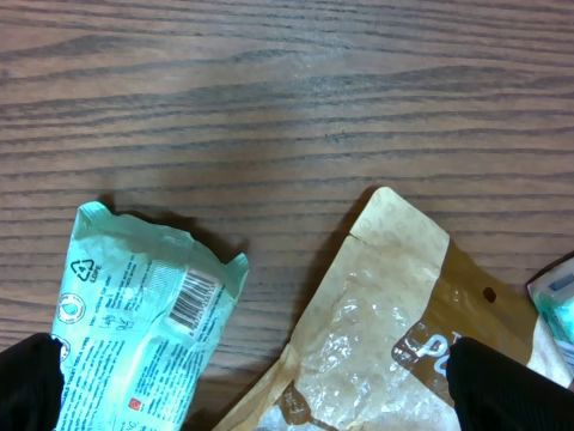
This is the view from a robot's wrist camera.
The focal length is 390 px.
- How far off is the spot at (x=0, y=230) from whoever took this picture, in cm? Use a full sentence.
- The camera depth at the spot at (x=0, y=230) is 18 cm.
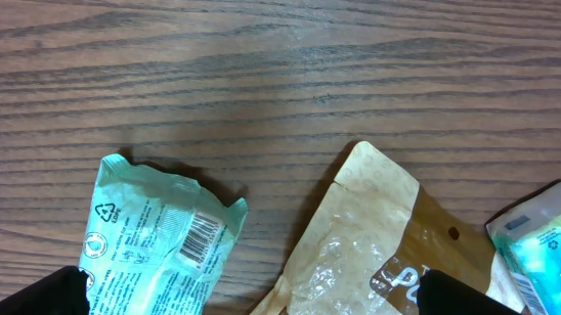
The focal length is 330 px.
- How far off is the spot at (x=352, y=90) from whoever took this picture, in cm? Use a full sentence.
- The camera depth at the spot at (x=352, y=90) is 18 cm.
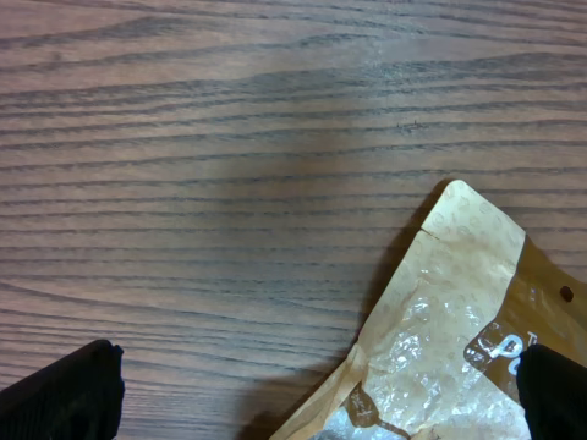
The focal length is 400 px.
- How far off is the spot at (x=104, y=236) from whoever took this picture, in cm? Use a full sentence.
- The camera depth at the spot at (x=104, y=236) is 19 cm.
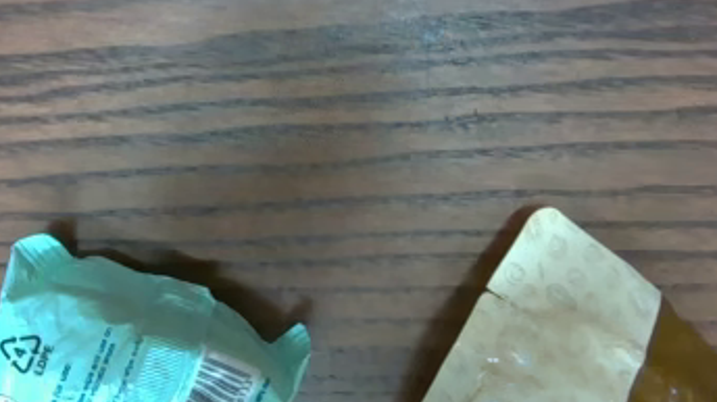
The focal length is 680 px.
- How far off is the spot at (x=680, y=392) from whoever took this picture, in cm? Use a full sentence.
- The camera depth at the spot at (x=680, y=392) is 17 cm.
